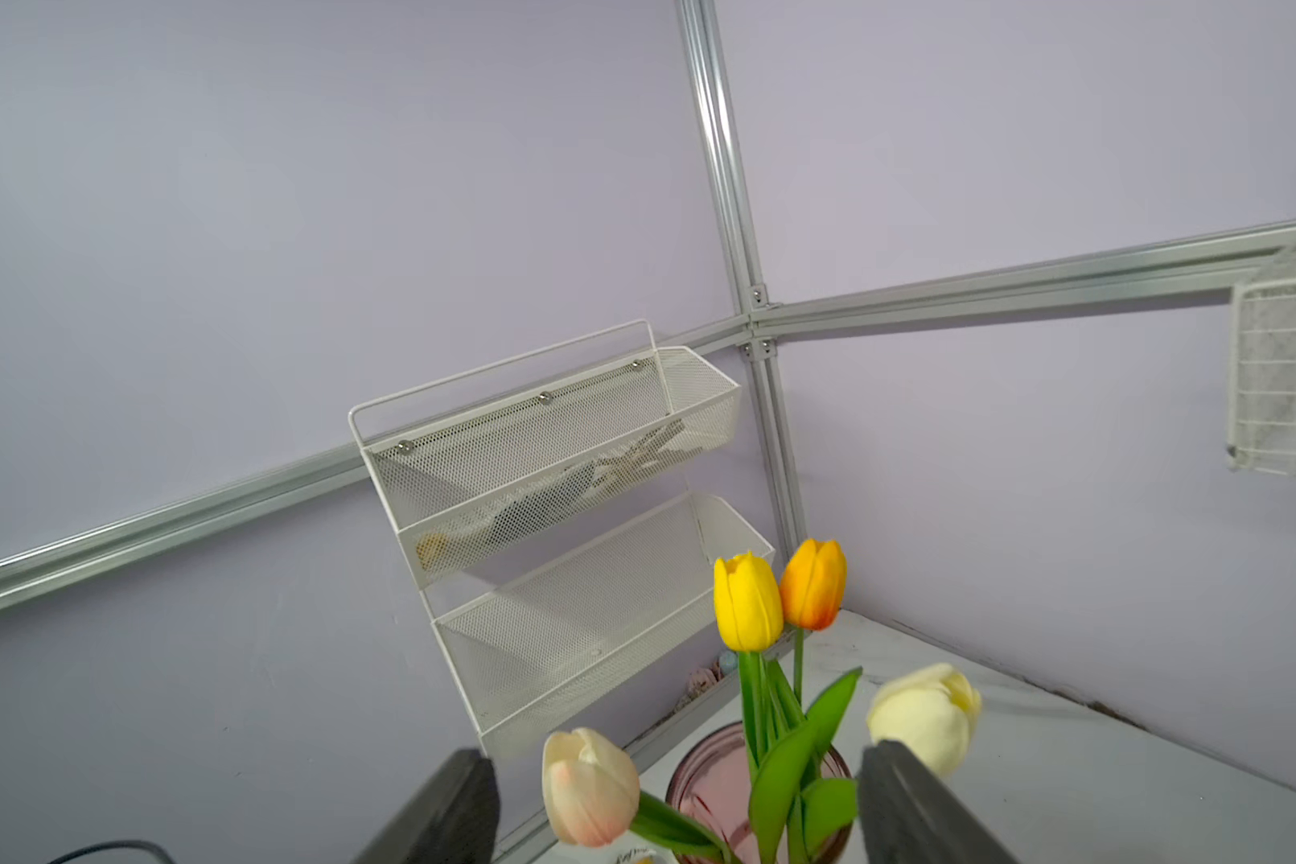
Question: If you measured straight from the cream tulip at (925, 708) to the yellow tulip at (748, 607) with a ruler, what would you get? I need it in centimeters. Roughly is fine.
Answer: 9 cm

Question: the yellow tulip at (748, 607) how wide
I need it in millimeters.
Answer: 32 mm

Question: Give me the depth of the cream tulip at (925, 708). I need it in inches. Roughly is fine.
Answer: 8 in

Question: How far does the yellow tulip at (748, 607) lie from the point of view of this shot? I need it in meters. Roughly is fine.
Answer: 0.27 m

